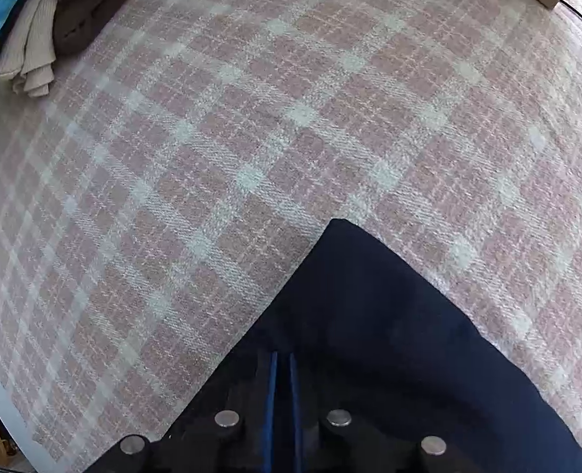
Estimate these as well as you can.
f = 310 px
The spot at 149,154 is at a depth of one hundred forty millimetres.
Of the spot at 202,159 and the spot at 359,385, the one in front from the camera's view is the spot at 359,385.
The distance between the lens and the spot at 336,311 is one hundred fifteen millimetres.
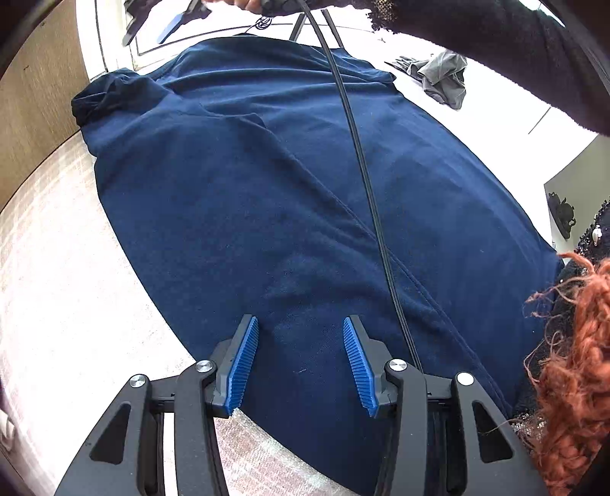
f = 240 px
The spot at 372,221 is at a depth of one hundred fifty-three millimetres.
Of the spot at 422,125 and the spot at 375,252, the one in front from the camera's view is the spot at 375,252.
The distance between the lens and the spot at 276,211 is one hundred forty-four millimetres.
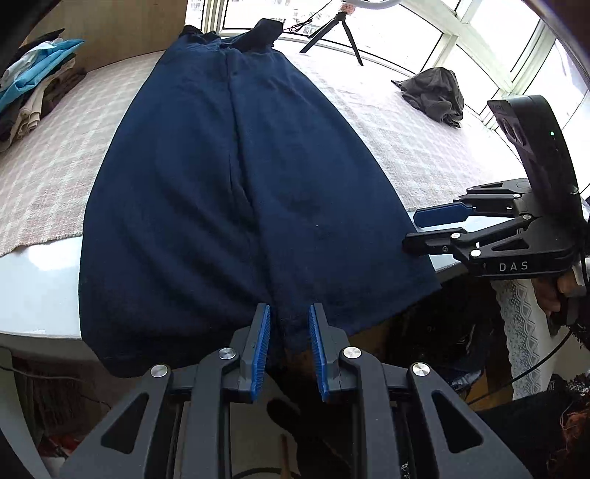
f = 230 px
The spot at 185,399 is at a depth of sixty-one millimetres.
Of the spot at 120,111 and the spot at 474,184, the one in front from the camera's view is the spot at 120,111.
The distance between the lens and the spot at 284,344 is one hundred twenty-three millimetres.
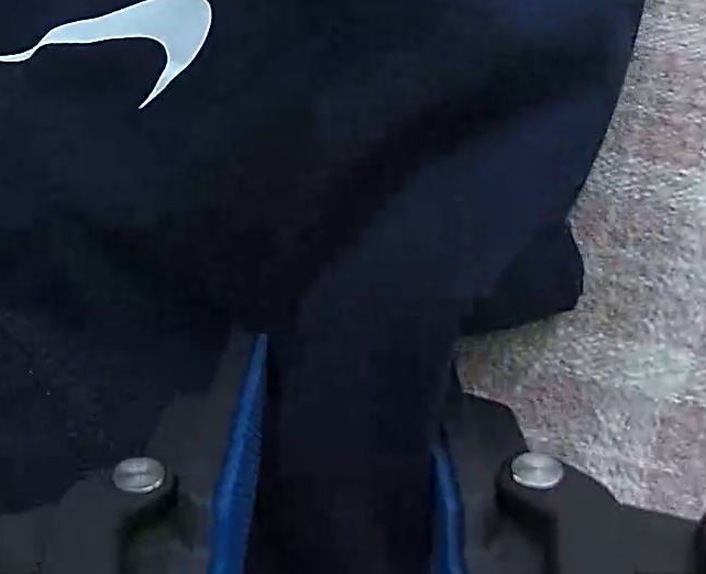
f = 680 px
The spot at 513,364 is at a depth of one hundred twenty-five millimetres.
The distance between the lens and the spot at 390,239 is one hundred nineteen millimetres.
